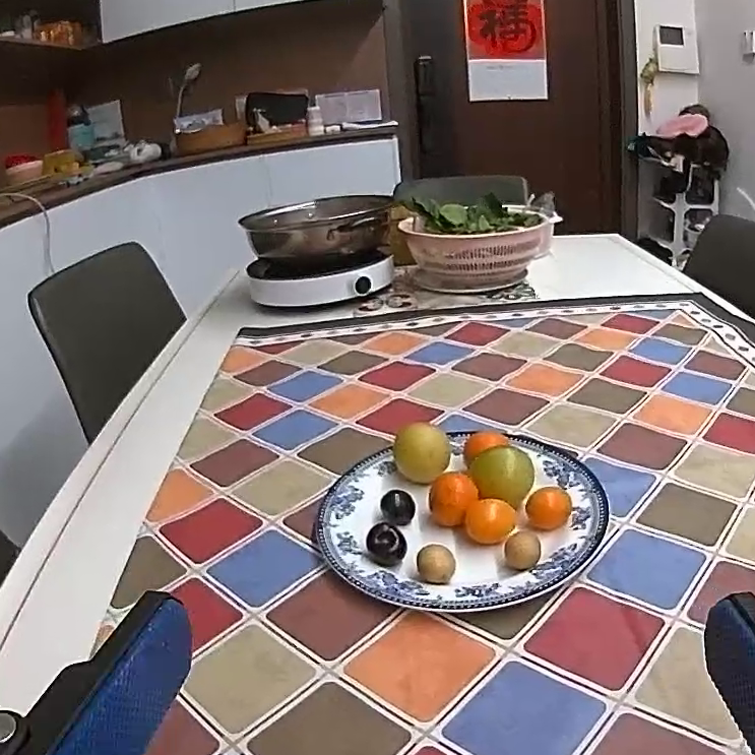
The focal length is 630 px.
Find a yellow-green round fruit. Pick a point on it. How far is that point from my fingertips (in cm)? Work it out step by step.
Where the fingertips would meet: pixel (447, 583), depth ≈ 13.1 cm
Yellow-green round fruit: pixel (503, 475), depth ≈ 45.7 cm
Ahead = object depth − fingertip depth = 45.7 − 13.1 = 32.6 cm
Right of the fingertips ≈ 4.1 cm
Down from the fingertips ≈ 0.5 cm
Straight-line distance = √(ahead² + right² + down²) = √(32.6² + 4.1² + 0.5²) = 32.9 cm
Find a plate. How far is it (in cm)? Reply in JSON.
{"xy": [481, 584], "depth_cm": 39.6}
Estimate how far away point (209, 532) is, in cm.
47.3
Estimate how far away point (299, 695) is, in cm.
33.0
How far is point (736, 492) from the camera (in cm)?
47.5
